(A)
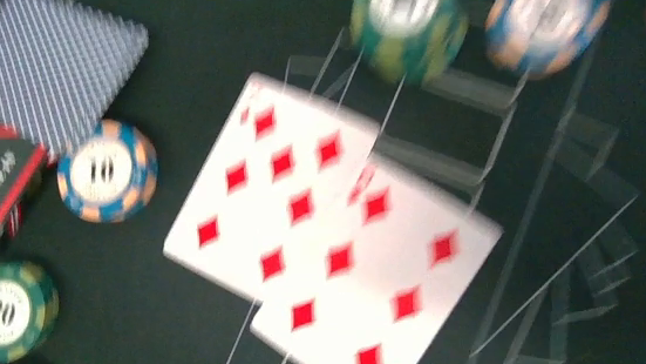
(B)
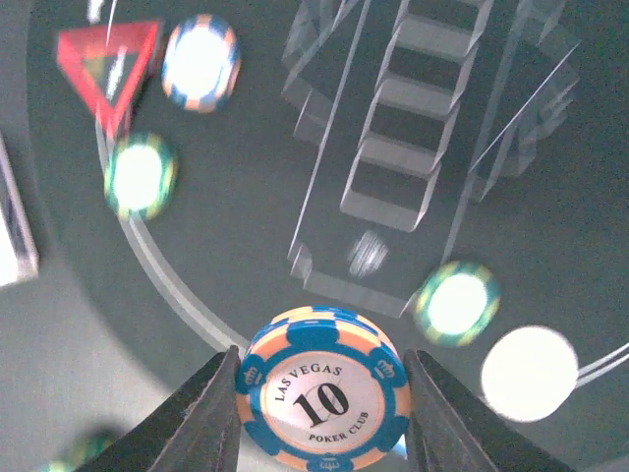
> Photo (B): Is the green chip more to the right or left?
right
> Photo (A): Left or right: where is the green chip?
left
